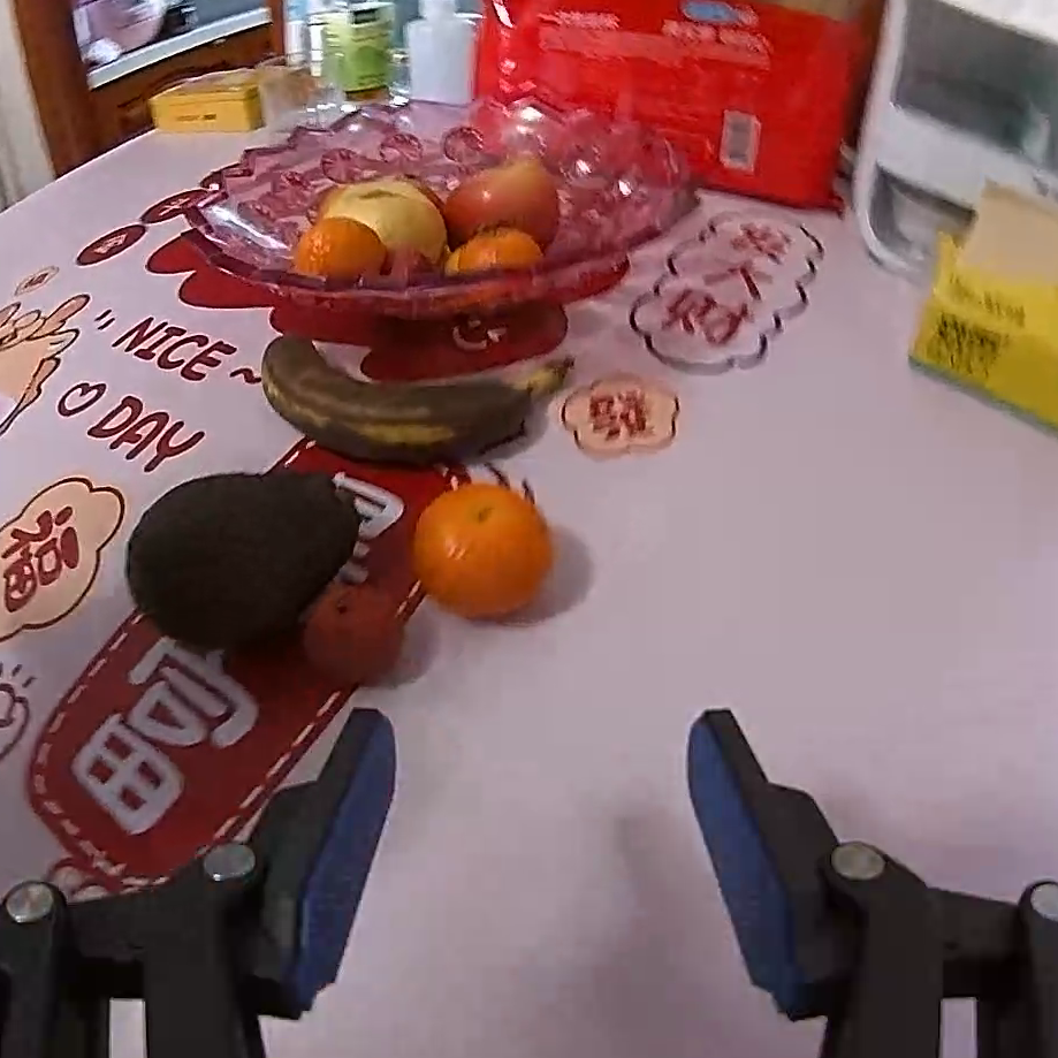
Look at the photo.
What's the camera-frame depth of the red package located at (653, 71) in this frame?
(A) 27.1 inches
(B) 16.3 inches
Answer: B
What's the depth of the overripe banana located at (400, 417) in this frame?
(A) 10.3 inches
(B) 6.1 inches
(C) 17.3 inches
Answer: A
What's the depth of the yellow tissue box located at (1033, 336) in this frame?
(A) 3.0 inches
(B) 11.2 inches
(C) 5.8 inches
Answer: B
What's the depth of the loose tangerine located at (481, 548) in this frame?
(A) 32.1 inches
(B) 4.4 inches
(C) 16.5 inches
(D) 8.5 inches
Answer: D
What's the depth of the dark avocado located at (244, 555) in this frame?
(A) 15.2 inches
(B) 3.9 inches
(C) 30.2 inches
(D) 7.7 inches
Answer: D
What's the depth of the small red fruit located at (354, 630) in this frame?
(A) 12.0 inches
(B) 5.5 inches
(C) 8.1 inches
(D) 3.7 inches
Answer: C
